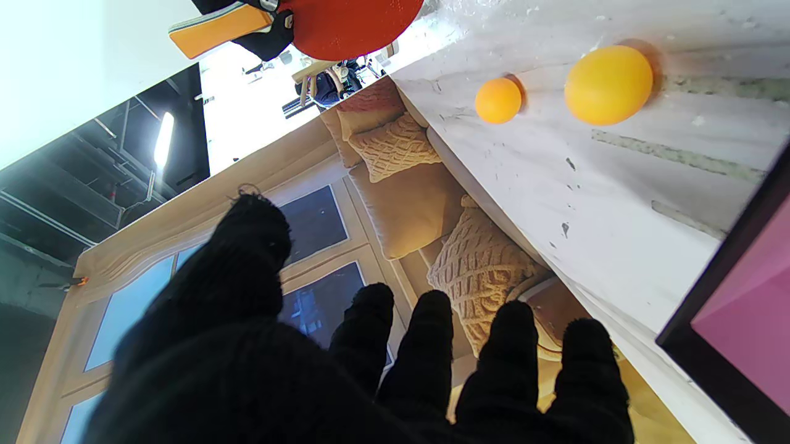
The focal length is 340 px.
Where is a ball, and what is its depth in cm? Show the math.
Pixel: (610, 78)
Edge pixels: (608, 47), (608, 124)
Apparent span = 124 - 47 = 77 px
True span: about 3.8 cm
Distance from the camera = focal length * true span / apparent span = 340 * 3.8 / 77 = 16.8 cm
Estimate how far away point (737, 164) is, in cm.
15.2
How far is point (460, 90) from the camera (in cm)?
42.3
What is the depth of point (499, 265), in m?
0.57
